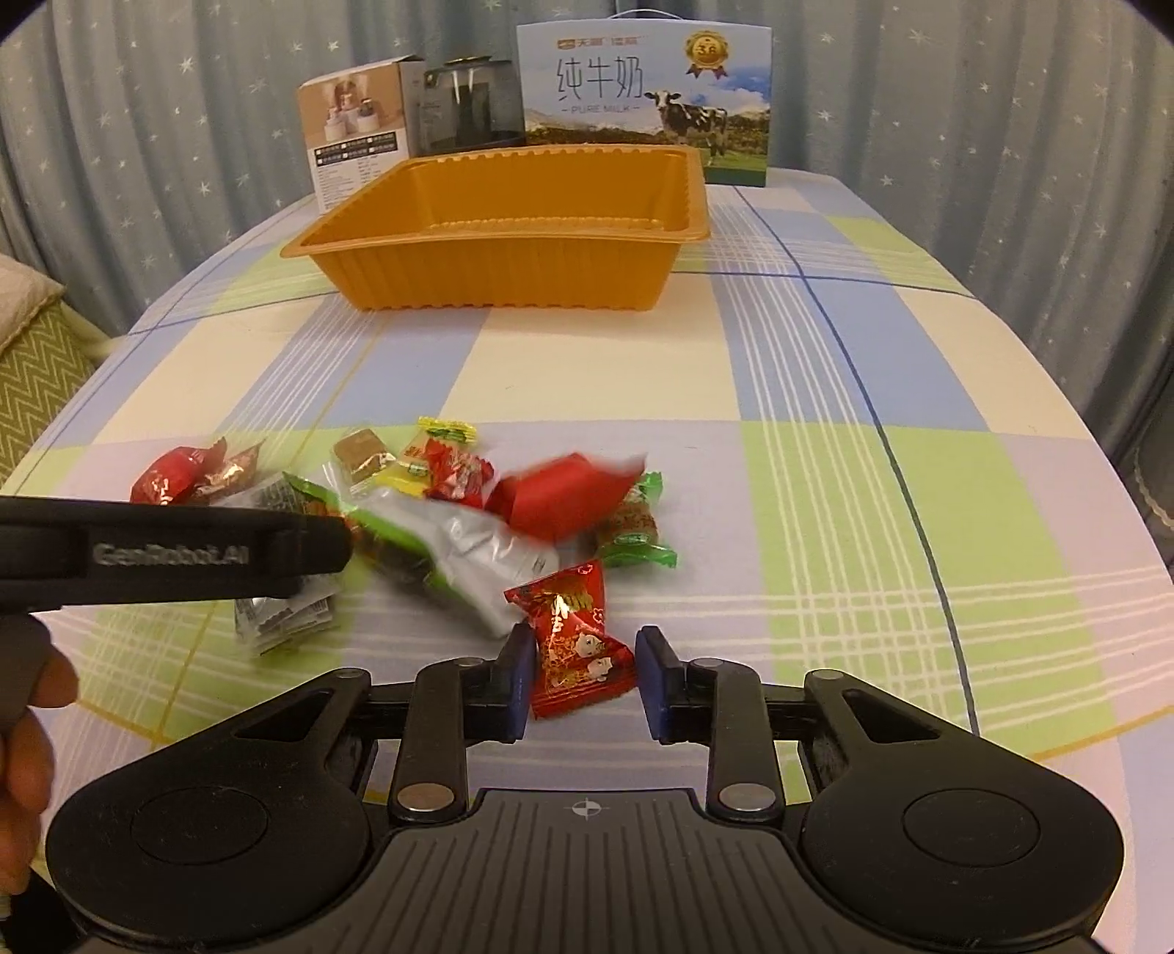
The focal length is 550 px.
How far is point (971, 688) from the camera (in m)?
0.15
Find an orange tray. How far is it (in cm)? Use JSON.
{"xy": [511, 253], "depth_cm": 29.1}
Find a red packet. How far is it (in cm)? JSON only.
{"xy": [569, 494], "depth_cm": 17.6}
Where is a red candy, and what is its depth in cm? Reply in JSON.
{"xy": [588, 667], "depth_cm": 14.6}
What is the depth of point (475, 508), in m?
0.19
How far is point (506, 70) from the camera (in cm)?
46.5
